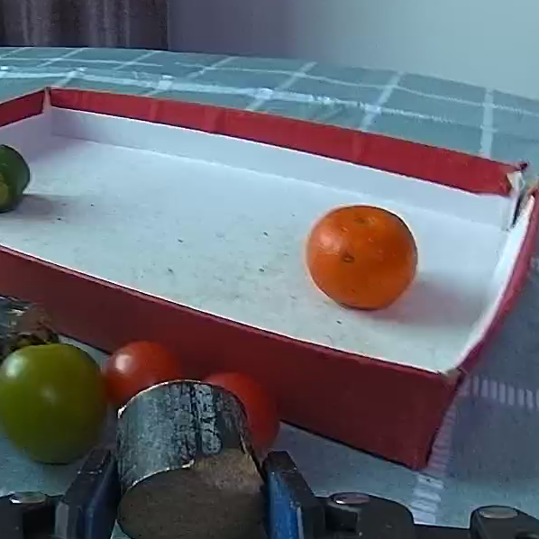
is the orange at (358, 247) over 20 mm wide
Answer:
Yes
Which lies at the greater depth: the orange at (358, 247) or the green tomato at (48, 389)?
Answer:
orange
